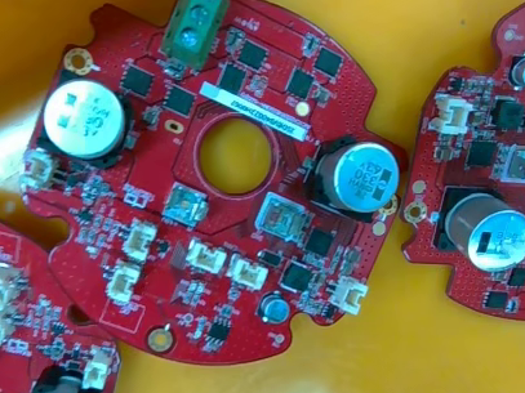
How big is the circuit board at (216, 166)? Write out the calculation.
True size: about 9.1 cm
Opposite edges: (147, 349), (278, 6)
Size in the image = sqrt((278 - 147)^2 + (349 - 6)^2) = 367 px
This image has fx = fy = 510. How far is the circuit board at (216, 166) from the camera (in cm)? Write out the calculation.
Distance from the camera = focal length * true size / size in the image = 510 * 9.1 / 367 = 12.6 cm
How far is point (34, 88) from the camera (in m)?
0.125
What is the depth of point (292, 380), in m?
0.154
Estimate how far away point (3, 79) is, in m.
0.123
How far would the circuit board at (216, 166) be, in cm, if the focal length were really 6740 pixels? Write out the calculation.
Distance from the camera = focal length * true size / size in the image = 6740 * 9.1 / 367 = 167.1 cm
